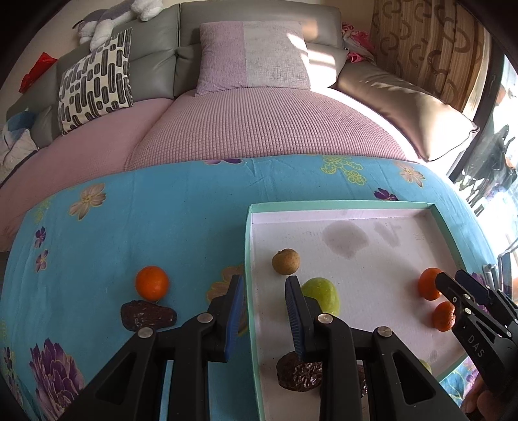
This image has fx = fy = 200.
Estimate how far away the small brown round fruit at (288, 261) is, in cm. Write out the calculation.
True span: about 2.6 cm
Endpoints: (272, 261), (299, 261)
Span in the image = 299 - 272 = 27 px
Depth = focal length * true span / span in the image = 200 * 2.6 / 27 = 19.3 cm
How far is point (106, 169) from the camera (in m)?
0.328
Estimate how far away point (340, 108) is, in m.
0.442
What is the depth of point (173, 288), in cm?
18.2
